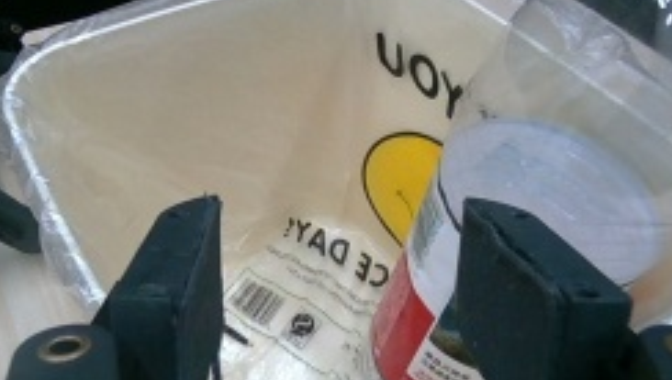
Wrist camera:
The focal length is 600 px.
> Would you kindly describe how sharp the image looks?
The image is somewhat soft and low in resolution, though the larger printed letters can still be read.
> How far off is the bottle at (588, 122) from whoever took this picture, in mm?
about 131 mm
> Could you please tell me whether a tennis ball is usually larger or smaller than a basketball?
A tennis ball is usually much smaller than a basketball.
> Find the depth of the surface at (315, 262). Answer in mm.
about 293 mm
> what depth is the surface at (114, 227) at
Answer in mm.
about 215 mm
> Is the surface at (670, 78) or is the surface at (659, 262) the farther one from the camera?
the surface at (659, 262)
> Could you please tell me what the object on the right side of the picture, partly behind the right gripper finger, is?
It appears to be a clear cylindrical plastic container with a red and white label.
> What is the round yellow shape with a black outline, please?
A printed smiley face, partly hidden
